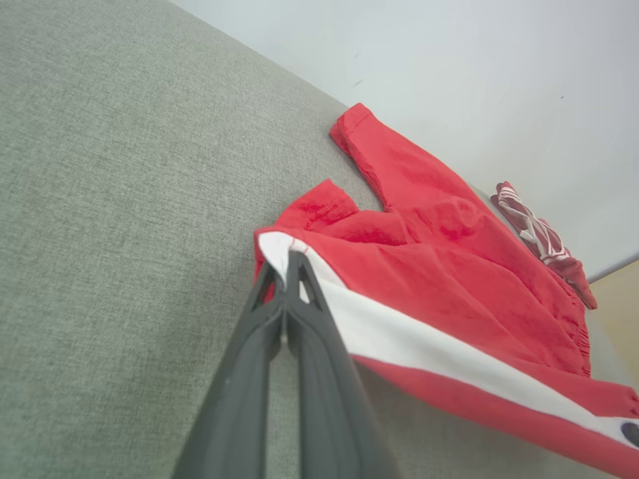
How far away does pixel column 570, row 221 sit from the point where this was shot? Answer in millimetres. 1060 millimetres
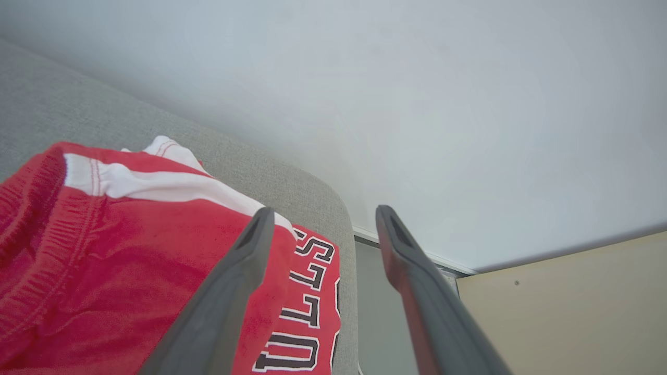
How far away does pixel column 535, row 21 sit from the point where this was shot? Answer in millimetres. 272 millimetres
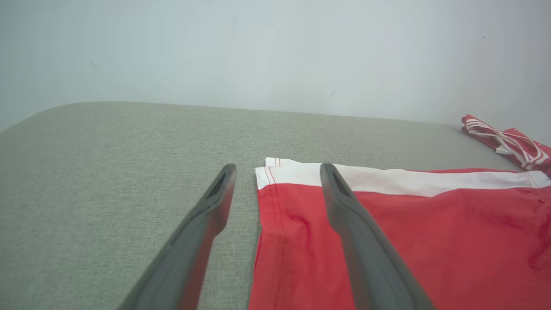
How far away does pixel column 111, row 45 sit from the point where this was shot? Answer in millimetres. 459 millimetres
